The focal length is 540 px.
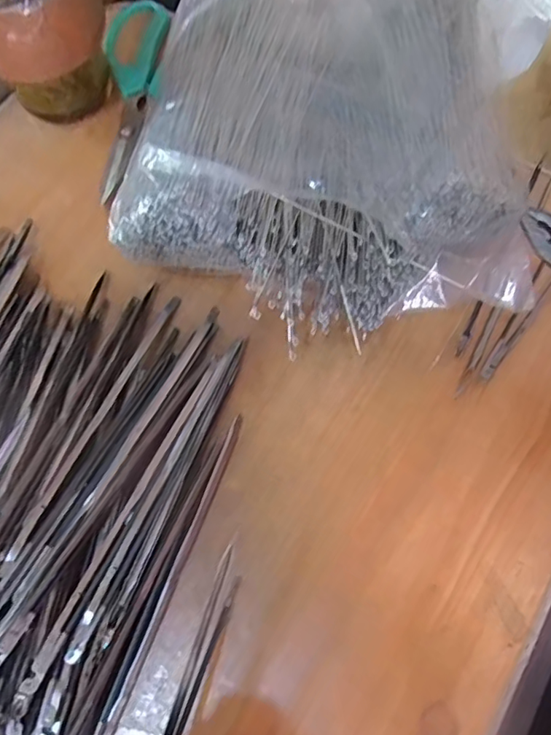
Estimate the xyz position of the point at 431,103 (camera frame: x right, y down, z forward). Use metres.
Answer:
(0.089, -0.145, 0.320)

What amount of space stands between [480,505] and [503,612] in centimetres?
5.5

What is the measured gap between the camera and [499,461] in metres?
0.284

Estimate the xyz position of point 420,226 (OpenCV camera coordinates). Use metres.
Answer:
(0.079, -0.073, 0.296)

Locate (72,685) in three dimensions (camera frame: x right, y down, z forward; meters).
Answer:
(-0.093, 0.147, 0.237)

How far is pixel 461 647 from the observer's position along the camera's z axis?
0.246 m

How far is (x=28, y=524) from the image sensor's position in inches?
10.27

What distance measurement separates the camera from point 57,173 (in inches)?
15.94

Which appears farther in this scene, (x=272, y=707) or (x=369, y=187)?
(x=369, y=187)

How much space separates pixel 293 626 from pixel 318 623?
0.52 inches

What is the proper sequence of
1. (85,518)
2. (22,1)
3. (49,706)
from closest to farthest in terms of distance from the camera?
(49,706)
(85,518)
(22,1)

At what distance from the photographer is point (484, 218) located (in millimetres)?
295

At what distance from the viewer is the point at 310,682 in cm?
24.8

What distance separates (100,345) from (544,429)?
0.262 meters

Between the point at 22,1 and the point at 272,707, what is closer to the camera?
the point at 272,707

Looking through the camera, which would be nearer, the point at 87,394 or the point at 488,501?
the point at 488,501

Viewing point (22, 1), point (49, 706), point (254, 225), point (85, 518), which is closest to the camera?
point (49, 706)

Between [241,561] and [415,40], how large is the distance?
31.6 centimetres

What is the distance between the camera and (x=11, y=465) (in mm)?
278

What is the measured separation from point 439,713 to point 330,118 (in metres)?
0.331

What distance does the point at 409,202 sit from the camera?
29.7cm

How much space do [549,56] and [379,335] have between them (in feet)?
0.801

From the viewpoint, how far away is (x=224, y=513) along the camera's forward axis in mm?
282
